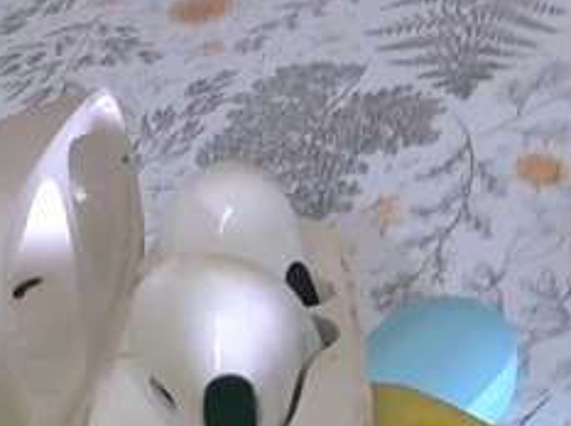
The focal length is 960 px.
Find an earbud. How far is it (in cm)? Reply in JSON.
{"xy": [219, 339], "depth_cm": 6.5}
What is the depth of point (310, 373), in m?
0.07
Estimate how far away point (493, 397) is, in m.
0.27
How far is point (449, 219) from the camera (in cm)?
36.9
